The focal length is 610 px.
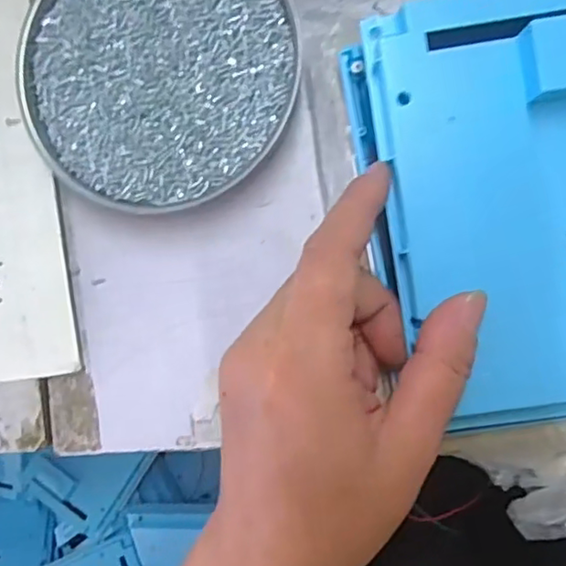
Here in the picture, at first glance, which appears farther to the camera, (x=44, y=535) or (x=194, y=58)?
(x=44, y=535)

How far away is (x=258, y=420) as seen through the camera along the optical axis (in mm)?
198

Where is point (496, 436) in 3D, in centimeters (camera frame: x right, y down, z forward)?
(8.8, 6.3, 25.3)

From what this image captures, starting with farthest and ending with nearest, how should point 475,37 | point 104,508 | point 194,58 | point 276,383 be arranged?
point 104,508 > point 194,58 > point 475,37 > point 276,383

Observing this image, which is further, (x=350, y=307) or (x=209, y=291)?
(x=209, y=291)

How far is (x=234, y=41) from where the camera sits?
0.932 ft

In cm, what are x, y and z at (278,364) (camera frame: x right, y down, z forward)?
(-0.1, 2.6, 19.1)

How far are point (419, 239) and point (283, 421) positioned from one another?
8.2cm

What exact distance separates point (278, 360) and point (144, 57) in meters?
0.18

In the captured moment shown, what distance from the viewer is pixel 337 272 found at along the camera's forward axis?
19.7 centimetres

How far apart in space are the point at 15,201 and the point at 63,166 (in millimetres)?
39

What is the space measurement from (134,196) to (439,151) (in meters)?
0.15

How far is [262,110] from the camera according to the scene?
0.928ft

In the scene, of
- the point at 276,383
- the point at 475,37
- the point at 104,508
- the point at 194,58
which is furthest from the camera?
the point at 104,508

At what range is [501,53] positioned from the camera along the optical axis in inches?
8.26

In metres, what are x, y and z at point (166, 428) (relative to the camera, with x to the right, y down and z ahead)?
(-0.060, 0.074, 0.311)

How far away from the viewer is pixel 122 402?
0.32 m

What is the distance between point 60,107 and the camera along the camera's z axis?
0.30 m

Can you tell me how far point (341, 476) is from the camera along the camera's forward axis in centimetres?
19.1

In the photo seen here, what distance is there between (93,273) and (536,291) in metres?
0.21

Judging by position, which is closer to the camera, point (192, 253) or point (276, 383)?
point (276, 383)

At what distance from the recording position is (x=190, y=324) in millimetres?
309

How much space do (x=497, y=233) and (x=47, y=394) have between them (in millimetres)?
237
